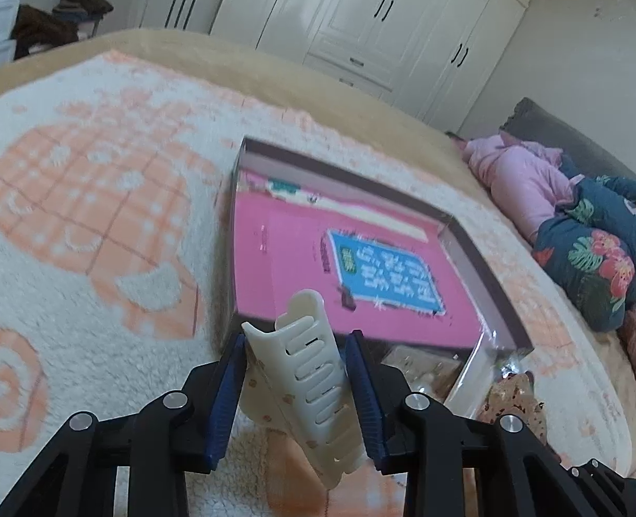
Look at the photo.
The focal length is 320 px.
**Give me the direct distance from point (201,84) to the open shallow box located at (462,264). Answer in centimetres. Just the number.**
53.5

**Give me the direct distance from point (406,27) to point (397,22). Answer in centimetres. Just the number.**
8.7

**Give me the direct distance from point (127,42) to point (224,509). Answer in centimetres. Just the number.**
101.7

